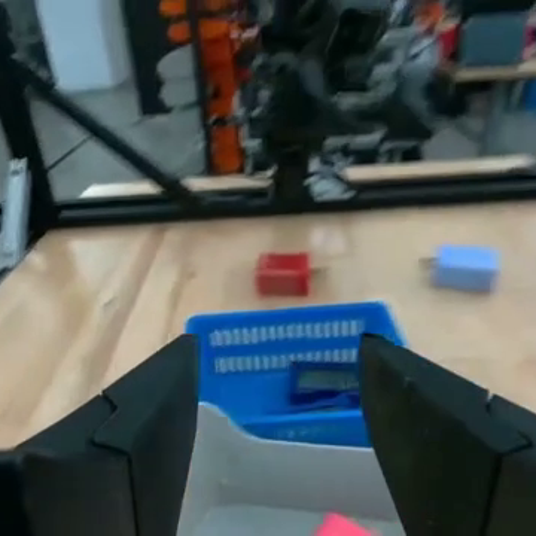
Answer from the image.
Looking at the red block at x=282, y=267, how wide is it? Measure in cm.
5 cm

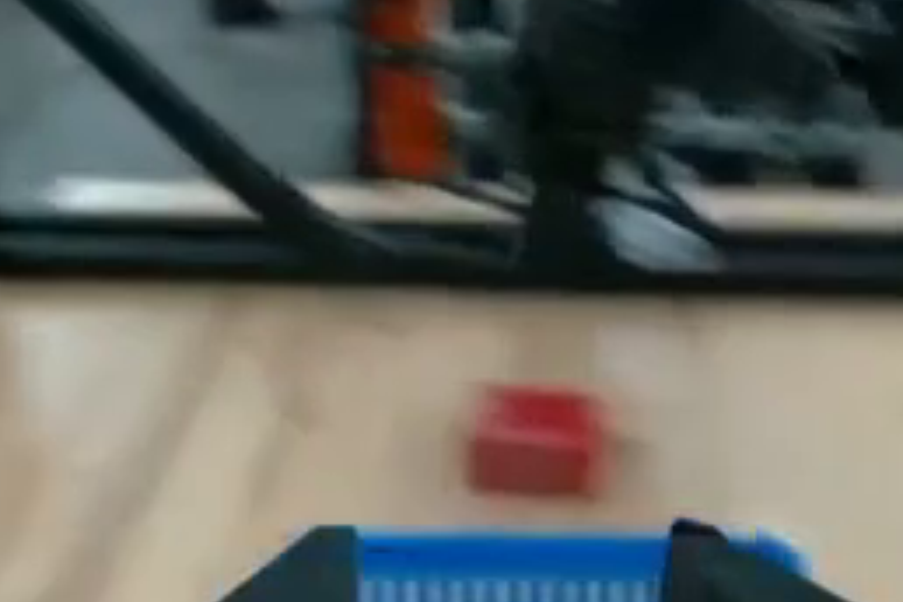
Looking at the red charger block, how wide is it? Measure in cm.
5 cm

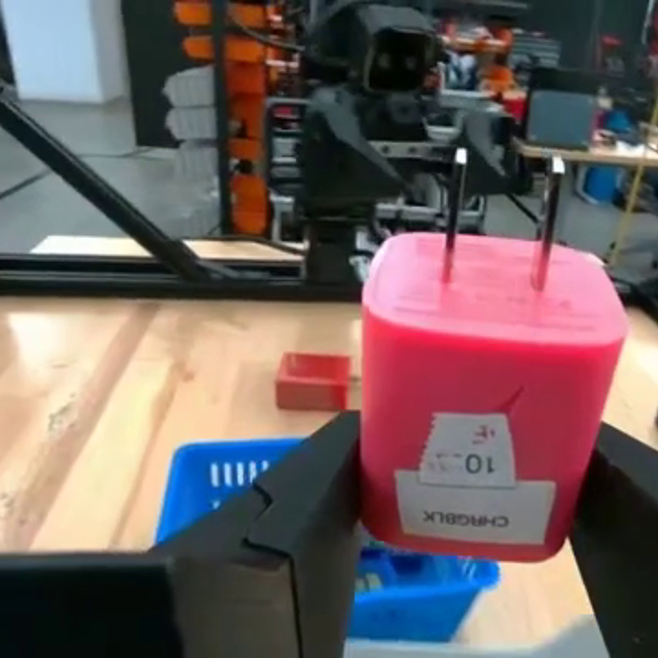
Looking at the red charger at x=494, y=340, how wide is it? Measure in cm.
3 cm

